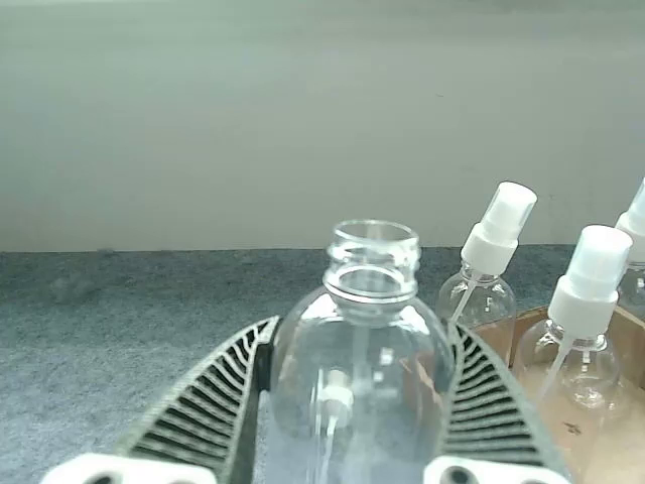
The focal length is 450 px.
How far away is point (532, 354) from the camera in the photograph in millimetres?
205

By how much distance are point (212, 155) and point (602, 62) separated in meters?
0.372

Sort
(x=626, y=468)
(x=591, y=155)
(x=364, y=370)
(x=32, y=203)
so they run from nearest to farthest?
1. (x=364, y=370)
2. (x=626, y=468)
3. (x=591, y=155)
4. (x=32, y=203)

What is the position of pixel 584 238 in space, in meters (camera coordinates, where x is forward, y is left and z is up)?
(0.182, -0.100, 0.002)

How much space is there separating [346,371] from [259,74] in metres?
0.360

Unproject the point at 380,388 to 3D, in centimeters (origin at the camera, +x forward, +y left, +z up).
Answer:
(12.3, -1.3, -4.0)

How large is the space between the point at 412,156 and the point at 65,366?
1.143 ft

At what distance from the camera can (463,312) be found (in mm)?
242

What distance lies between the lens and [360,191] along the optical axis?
46.9 cm

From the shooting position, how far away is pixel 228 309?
400 mm

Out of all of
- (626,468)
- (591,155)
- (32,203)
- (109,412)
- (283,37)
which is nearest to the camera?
(626,468)

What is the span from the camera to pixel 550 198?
0.464 meters

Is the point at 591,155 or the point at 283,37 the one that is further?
the point at 591,155

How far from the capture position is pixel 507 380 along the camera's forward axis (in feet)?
0.373

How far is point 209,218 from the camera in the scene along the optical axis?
0.490m

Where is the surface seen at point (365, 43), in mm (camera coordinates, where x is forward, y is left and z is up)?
(406, -28, 177)

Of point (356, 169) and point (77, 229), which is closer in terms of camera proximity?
point (356, 169)

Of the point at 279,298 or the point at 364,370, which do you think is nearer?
the point at 364,370

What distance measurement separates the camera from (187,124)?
1.463ft

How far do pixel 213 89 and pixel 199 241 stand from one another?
0.537 ft

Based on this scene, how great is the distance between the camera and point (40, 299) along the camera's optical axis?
0.425 meters

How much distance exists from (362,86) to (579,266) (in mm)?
294

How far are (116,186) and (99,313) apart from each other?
0.146 meters
